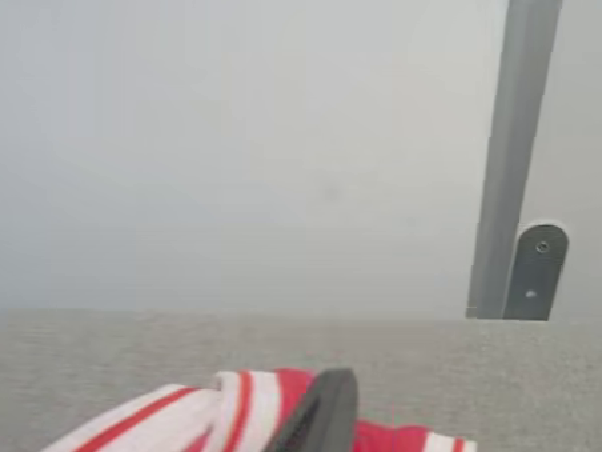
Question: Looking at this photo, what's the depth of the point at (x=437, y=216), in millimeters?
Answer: Somewhere near 436 millimeters.

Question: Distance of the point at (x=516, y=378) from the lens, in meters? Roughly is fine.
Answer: Its depth is about 0.27 meters.

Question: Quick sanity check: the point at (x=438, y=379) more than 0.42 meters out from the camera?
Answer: No

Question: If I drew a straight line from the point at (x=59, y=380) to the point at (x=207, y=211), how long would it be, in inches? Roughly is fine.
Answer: Estimated: 7 inches.

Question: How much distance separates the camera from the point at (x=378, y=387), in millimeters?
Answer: Around 268 millimeters.

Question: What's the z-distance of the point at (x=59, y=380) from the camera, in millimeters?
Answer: Estimated at 277 millimeters.

